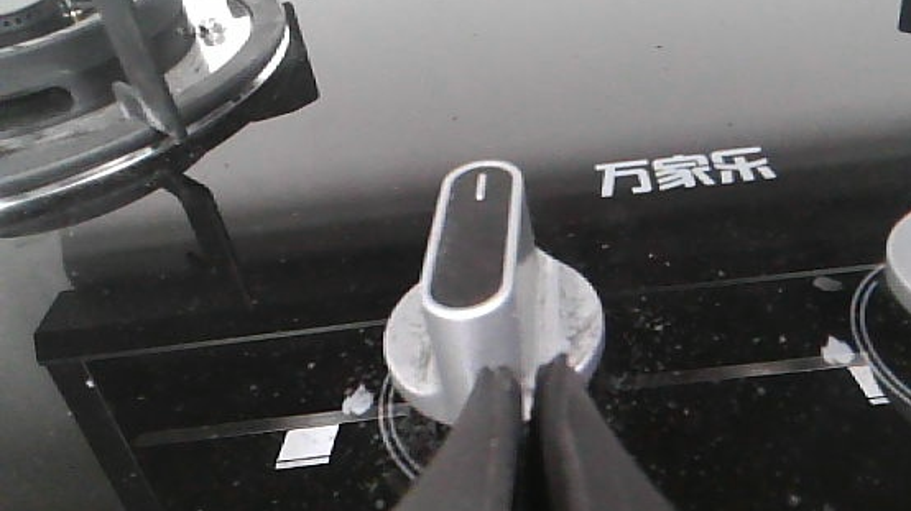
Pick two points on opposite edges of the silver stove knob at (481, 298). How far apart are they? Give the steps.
True size ~ 3.8 cm
Endpoints: (386, 359), (549, 256)
Size in pixels = sqrt((549 - 386)**2 + (359 - 256)**2) = 193 px
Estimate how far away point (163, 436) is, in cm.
16.9
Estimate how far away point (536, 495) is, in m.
0.09
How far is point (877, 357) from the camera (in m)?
0.17
